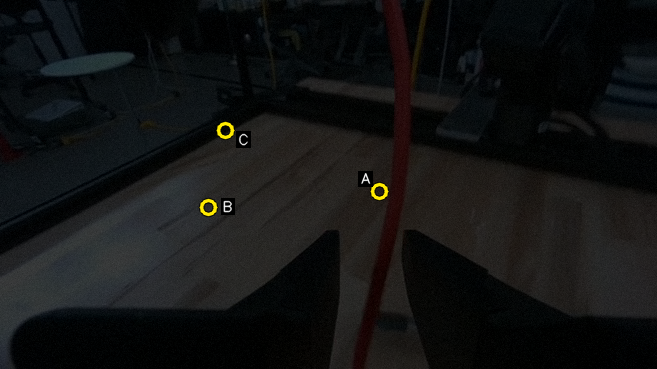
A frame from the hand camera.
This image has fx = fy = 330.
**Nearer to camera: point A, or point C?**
Point A.

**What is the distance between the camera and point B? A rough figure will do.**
0.34 m.

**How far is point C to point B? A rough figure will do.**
0.18 m.

